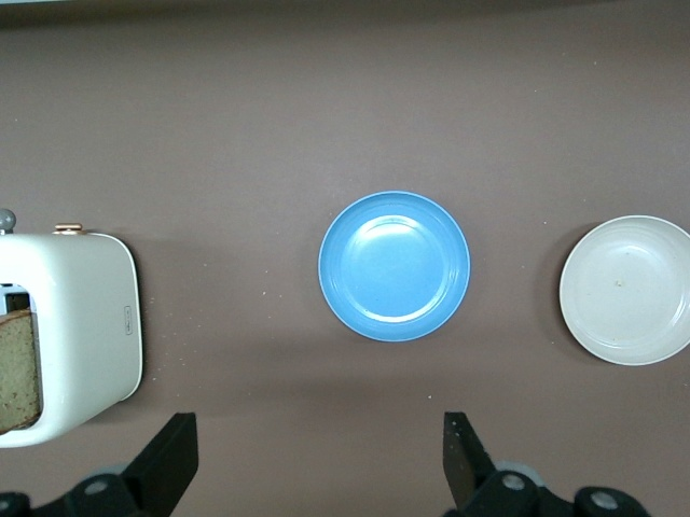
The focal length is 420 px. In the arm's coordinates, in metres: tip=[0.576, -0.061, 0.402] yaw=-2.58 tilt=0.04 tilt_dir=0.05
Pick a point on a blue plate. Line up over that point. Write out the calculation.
Blue plate: pixel (394, 257)
Spot straight below the gripper: (352, 289)
Offset right in the picture ≈ 0.057 m
Offset up in the picture ≈ 0.041 m
Picture right, in the arm's axes = (cos(yaw), sin(yaw)) = (cos(-2.58), sin(-2.58)) = (-0.846, -0.533)
Picture up, in the arm's axes = (-sin(yaw), cos(yaw)) = (0.533, -0.846)
Move = offset right * picture right + offset up * picture up = 0.057 * (-0.846, -0.533) + 0.041 * (0.533, -0.846) = (-0.026, -0.065) m
Target = tip + move = (0.576, -0.061) + (-0.026, -0.065) = (0.550, -0.126) m
Distance to move = sqrt((-0.026)^2 + (-0.065)^2) = 0.070 m
Already lined up (within 0.02 m)? 0.070 >= 0.02, so no
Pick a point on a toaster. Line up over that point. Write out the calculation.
Toaster: pixel (72, 275)
Spot straight below the gripper: (352, 289)
Offset right in the picture ≈ -0.297 m
Offset up in the picture ≈ 0.035 m
Picture right, in the arm's axes = (cos(yaw), sin(yaw)) = (cos(-2.58), sin(-2.58)) = (-0.846, -0.533)
Picture up, in the arm's axes = (-sin(yaw), cos(yaw)) = (0.533, -0.846)
Move = offset right * picture right + offset up * picture up = -0.297 * (-0.846, -0.533) + 0.035 * (0.533, -0.846) = (0.270, 0.129) m
Target = tip + move = (0.576, -0.061) + (0.270, 0.129) = (0.846, 0.068) m
Distance to move = sqrt(0.270^2 + 0.129^2) = 0.299 m
Already lined up (within 0.02 m)? 0.299 >= 0.02, so no
